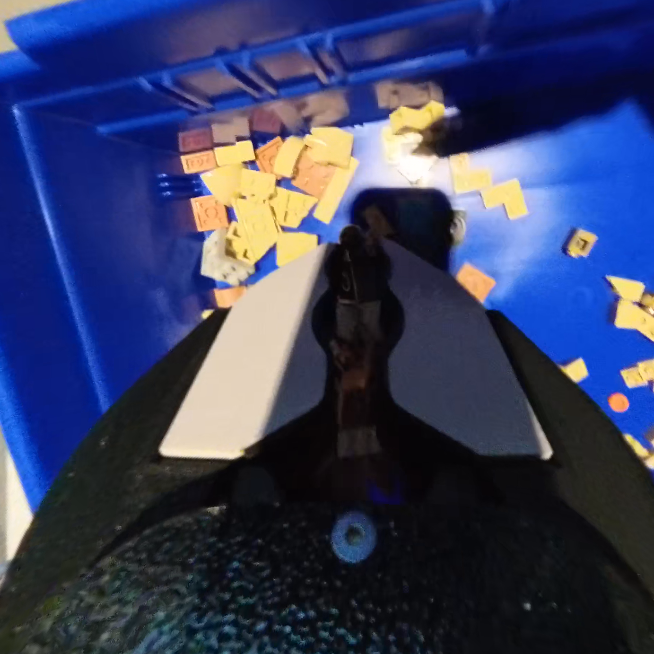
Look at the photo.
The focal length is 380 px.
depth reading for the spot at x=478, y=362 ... 79 mm
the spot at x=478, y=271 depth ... 167 mm
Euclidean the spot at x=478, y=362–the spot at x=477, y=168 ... 113 mm
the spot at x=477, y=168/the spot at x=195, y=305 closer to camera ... The spot at x=477, y=168
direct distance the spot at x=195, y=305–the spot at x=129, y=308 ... 37 mm
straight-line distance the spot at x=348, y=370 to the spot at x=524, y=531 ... 138 mm
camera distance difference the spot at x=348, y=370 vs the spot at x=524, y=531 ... 137 mm
